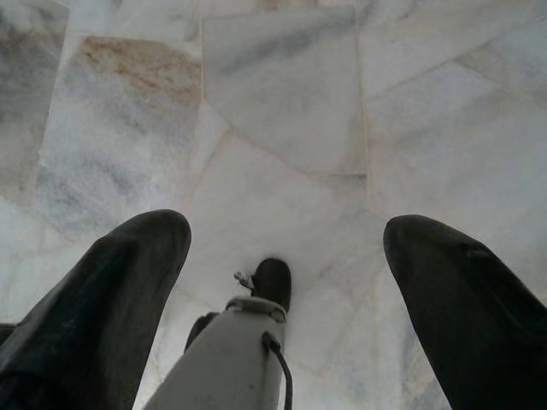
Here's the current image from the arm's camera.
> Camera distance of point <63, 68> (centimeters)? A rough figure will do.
72
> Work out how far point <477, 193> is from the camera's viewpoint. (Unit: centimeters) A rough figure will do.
63
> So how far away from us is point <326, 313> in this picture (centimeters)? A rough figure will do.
63
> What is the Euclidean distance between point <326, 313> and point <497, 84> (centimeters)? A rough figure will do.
54
